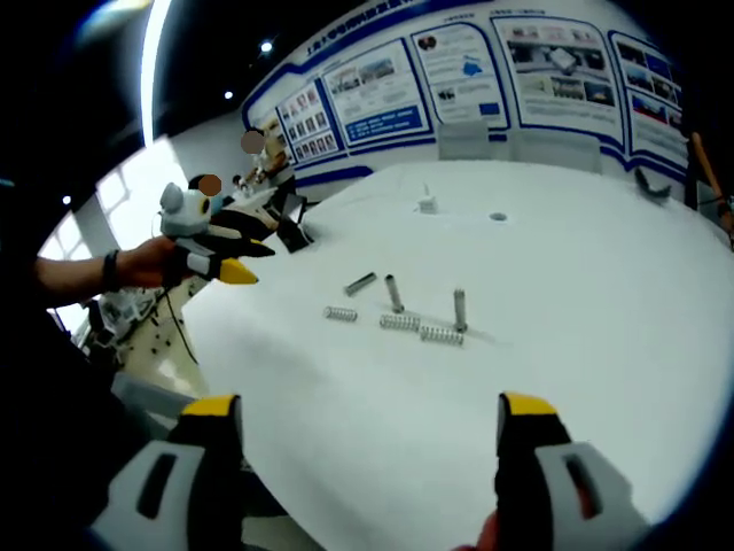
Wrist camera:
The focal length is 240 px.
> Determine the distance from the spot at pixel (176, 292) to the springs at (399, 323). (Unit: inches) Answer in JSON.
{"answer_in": 165.5}
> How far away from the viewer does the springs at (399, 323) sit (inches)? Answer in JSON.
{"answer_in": 11.7}
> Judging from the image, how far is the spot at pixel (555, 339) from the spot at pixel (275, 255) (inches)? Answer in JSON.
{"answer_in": 25.1}
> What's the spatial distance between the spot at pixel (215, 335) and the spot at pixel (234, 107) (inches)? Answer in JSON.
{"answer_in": 196.6}
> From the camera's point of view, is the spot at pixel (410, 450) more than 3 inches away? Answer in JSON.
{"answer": true}
